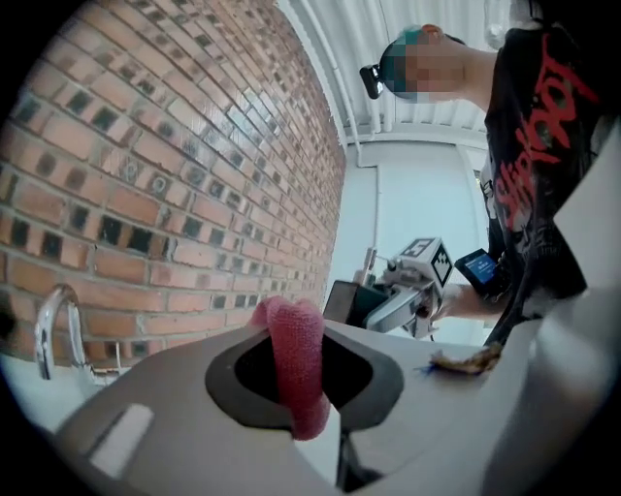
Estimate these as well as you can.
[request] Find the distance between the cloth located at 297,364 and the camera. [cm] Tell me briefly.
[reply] The camera sees the cloth located at 297,364 at a depth of 7.3 cm.
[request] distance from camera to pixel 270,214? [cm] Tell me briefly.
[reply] In this image, the depth of pixel 270,214 is roughly 57.0 cm.
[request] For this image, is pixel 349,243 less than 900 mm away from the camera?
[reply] no
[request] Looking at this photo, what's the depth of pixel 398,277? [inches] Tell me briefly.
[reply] The camera sees pixel 398,277 at a depth of 8.7 in.
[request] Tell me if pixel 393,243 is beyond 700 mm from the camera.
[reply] yes
